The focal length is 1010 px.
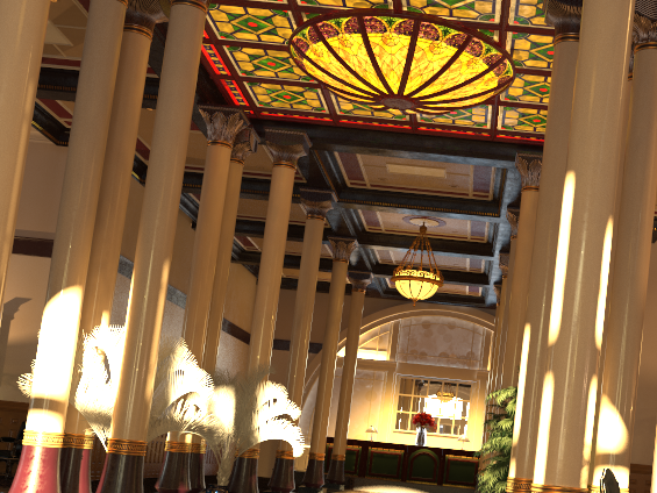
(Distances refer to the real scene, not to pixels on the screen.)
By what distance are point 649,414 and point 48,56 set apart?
41.9ft

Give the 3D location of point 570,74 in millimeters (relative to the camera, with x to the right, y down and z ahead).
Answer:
(2409, -1721, 10204)

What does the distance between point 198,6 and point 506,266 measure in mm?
13521

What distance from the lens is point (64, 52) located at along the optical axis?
15.4 meters

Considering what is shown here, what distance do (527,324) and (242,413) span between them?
6.61 m

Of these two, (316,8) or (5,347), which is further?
(5,347)

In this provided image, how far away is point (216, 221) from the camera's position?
1547cm

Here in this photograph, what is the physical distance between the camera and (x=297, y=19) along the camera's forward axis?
12.8m

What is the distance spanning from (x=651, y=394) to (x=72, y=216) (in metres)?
13.3

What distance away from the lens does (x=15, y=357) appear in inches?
754

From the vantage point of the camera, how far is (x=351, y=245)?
77.4 ft

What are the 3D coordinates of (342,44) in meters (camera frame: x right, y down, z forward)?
(0.17, -2.42, 12.72)

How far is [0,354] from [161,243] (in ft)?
32.7

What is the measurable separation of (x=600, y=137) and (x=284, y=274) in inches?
990

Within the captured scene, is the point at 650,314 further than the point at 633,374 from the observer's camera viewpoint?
Yes

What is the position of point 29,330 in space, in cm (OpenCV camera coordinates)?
(-535, 158, 1922)

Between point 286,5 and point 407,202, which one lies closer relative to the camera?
point 286,5

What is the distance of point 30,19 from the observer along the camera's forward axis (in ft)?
23.9

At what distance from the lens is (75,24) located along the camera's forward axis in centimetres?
1427

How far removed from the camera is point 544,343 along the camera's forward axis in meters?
9.66

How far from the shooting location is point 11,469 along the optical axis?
59.8 feet

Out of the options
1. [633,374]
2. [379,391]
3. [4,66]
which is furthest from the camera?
[379,391]

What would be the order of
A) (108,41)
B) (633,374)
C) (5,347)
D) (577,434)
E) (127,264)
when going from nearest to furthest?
(577,434) < (633,374) < (108,41) < (5,347) < (127,264)
